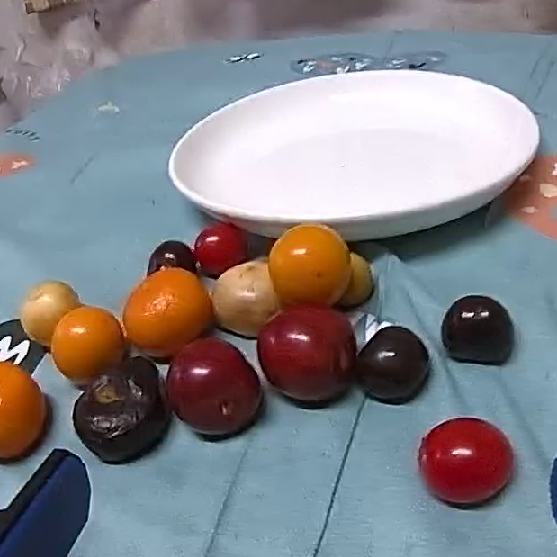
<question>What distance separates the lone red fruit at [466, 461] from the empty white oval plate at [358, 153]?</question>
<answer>27.6 cm</answer>
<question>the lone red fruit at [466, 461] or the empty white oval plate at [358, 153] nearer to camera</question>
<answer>The lone red fruit</answer>
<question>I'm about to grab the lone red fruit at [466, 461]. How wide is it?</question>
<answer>3.2 cm</answer>
